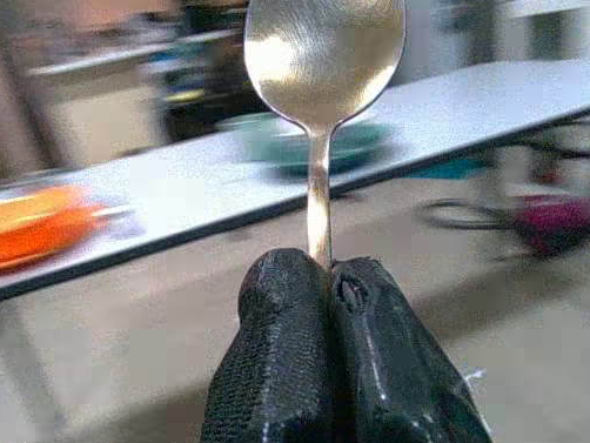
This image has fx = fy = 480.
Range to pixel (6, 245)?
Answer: about 54.2 centimetres
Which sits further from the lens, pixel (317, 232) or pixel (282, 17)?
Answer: pixel (282, 17)
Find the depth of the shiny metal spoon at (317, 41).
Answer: about 12.5 centimetres
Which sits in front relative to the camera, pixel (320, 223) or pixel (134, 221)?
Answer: pixel (320, 223)
